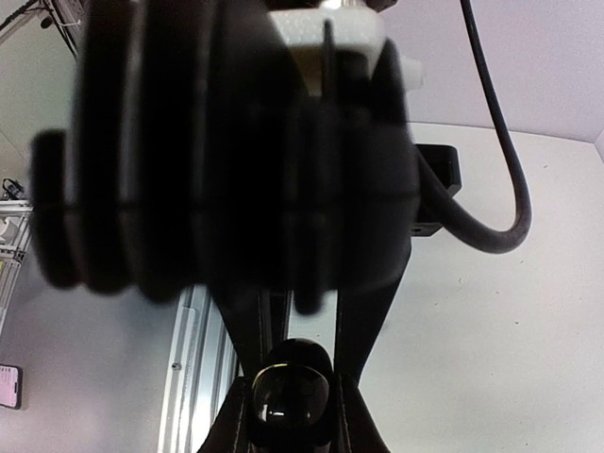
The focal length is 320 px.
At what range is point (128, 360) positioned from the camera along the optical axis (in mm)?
406

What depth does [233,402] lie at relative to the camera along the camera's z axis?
0.07 meters

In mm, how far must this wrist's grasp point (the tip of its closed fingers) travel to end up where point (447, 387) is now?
354

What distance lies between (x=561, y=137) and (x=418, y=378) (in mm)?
607

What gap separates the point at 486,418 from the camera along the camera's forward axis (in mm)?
317

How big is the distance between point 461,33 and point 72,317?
0.79m

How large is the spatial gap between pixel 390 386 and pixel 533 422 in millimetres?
220

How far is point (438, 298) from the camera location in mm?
409

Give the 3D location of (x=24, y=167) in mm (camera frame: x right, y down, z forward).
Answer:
(-1392, -307, 1243)

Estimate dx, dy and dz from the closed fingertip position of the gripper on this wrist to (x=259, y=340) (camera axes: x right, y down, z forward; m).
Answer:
(-0.011, -0.017, 0.003)

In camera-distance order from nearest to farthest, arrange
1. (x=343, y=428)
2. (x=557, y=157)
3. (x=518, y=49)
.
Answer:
1. (x=343, y=428)
2. (x=518, y=49)
3. (x=557, y=157)

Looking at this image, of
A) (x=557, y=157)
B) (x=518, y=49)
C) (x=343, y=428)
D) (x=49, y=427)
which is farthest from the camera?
(x=557, y=157)

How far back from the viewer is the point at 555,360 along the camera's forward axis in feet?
1.09

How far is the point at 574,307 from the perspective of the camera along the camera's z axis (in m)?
0.36

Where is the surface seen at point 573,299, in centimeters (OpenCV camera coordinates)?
(43.4, 11.3, 37.0)

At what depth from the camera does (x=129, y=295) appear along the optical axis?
0.46 metres

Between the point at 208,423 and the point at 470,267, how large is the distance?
420 mm

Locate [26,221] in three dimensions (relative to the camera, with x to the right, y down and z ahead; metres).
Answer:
(-0.613, -0.014, 0.566)

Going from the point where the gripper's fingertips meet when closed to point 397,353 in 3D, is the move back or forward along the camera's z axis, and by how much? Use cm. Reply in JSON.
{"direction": "forward", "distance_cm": 28.7}

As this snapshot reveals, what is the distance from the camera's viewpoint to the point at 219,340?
0.41m

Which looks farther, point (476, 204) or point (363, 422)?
point (476, 204)

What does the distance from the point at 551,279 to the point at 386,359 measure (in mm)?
296

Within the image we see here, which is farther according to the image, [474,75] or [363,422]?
[474,75]

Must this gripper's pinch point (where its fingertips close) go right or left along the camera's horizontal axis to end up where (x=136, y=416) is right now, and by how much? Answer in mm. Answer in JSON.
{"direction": "left", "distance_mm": 221}

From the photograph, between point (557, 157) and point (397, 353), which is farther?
point (557, 157)

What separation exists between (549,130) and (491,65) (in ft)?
0.77

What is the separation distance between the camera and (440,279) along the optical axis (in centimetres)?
42.2
